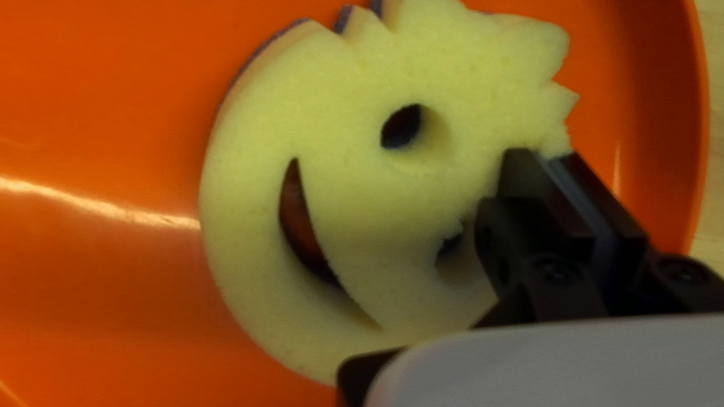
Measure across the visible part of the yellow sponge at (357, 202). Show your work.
Physical size ≈ 10.2 cm
Edges: (273, 356), (465, 7)
Size in pixels = √((465 - 273)² + (356 - 7)²) = 398 px
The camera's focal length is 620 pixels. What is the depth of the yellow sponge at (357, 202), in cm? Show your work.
Depth = focal length · physical size / size in pixels = 620 · 10.2 / 398 = 15.9 cm
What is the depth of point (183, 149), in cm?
18.2
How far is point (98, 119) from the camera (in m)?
0.175
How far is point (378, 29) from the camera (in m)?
0.148
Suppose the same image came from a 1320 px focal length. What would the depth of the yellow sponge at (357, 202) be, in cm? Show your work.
Depth = focal length · physical size / size in pixels = 1320 · 10.2 / 398 = 33.8 cm
